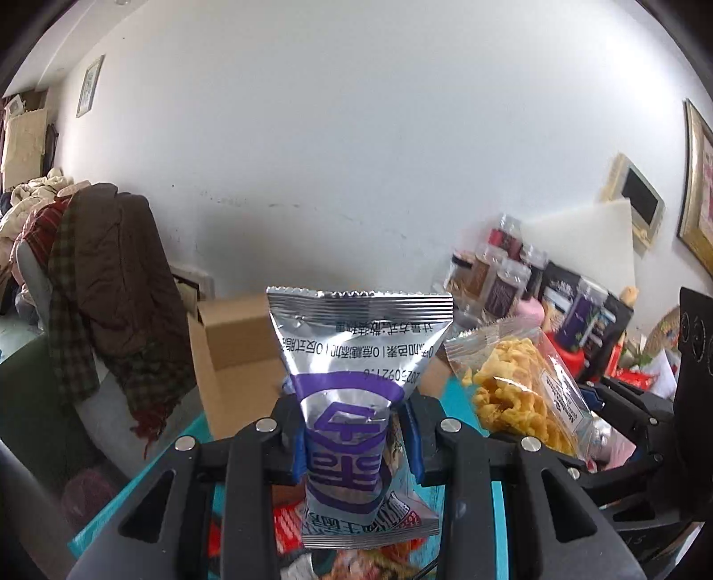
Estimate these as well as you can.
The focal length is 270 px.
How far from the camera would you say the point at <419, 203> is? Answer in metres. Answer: The camera is 0.567 m from the point at <419, 203>.
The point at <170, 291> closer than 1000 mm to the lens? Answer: yep
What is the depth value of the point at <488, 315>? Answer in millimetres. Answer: About 458 mm.
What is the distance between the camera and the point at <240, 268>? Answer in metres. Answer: 0.768 m from the camera.
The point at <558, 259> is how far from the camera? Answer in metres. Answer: Somewhere near 0.488 m.
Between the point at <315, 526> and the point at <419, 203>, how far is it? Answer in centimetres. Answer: Around 59.4 cm.
